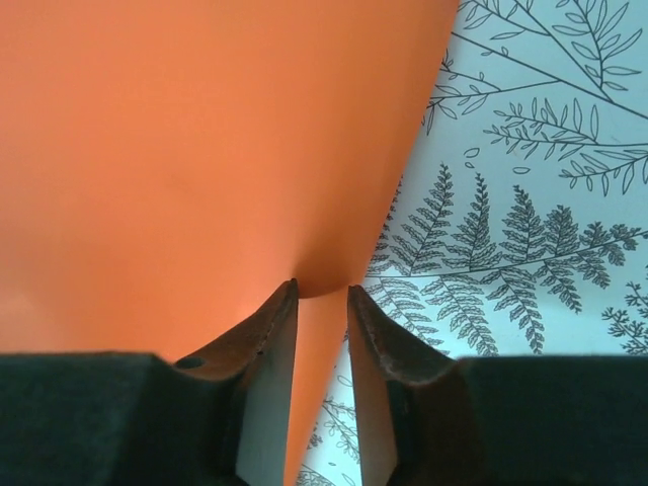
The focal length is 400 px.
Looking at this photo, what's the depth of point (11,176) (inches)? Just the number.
7.6
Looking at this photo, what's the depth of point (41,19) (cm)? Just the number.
16.6
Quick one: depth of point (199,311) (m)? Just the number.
0.187
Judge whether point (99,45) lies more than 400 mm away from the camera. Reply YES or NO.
NO.
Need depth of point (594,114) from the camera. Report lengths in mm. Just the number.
119
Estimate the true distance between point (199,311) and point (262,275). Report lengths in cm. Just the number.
3.9
